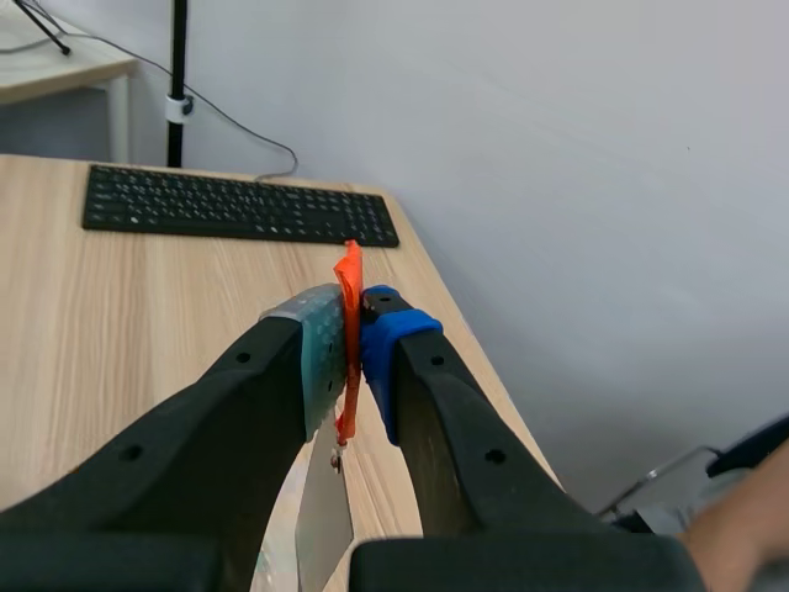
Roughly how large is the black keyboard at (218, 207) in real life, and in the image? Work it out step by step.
Physical size ≈ 40.2 cm
Edge pixels: (87, 196), (390, 222)
Apparent size = sqrt((390 - 87)^2 + (222 - 196)^2) = 304 px
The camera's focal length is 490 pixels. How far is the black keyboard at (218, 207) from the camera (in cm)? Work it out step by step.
Distance from the camera = focal length * physical size / apparent size = 490 * 40.2 / 304 = 64.8 cm
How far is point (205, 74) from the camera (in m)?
0.827
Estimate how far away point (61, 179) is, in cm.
59.9
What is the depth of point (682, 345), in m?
0.803
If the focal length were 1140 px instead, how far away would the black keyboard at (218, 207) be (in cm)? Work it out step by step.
Distance from the camera = focal length * physical size / apparent size = 1140 * 40.2 / 304 = 150.8 cm
